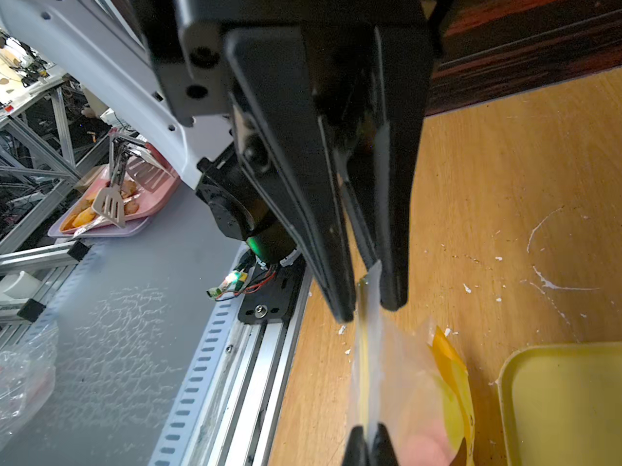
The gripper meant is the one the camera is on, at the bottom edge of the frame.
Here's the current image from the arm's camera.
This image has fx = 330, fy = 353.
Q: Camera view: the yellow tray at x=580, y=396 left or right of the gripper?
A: Right
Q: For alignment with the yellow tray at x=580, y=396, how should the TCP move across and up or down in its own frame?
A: 158 millimeters to the right, 103 millimeters down
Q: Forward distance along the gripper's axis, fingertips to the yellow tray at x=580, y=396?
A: 109 millimeters
